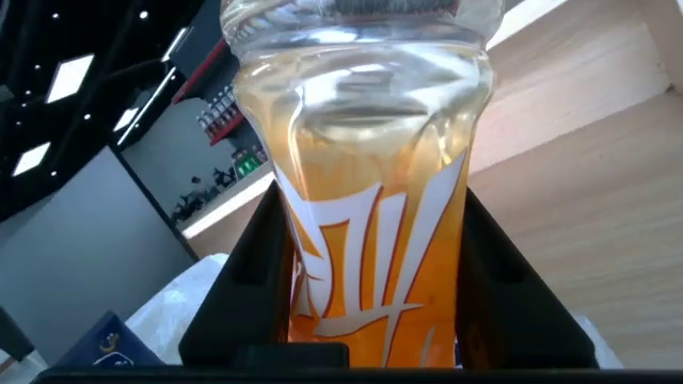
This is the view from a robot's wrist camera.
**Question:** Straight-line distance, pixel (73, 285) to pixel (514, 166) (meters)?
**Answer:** Roughly 0.815 m.

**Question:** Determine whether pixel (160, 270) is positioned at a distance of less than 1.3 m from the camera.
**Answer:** Yes.

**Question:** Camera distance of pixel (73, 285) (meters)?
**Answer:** Roughly 0.681 m.

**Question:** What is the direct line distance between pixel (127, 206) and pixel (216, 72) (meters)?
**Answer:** Roughly 1.827 m.

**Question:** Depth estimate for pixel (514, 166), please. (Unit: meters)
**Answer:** Roughly 0.443 m.

